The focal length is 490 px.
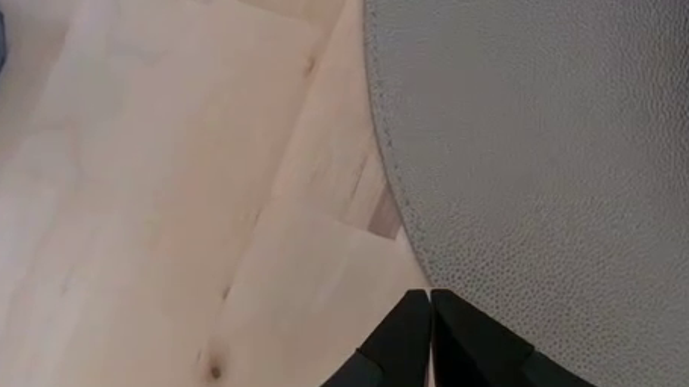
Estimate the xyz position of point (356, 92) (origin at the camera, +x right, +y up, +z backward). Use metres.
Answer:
(0.004, 0.033, -0.163)

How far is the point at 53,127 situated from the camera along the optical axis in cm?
17.5

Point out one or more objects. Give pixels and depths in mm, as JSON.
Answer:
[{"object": "big round grey-tan mat", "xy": [607, 176], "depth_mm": 148}]

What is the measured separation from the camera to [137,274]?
16.4 centimetres

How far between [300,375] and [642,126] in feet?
0.437

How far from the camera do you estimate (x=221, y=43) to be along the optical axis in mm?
172

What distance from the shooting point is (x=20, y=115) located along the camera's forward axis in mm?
178

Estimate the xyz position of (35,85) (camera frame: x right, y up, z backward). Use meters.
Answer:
(-0.106, 0.037, -0.179)

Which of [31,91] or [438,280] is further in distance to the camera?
[31,91]

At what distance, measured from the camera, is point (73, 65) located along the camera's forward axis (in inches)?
7.00

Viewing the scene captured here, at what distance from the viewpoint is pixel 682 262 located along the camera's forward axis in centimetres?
14.1

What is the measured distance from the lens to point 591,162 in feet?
0.488

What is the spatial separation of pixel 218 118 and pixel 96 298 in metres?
0.071

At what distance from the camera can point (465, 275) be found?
0.149m

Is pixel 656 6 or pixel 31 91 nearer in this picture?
pixel 656 6

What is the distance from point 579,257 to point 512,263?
21mm

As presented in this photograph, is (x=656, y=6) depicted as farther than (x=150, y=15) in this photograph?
No
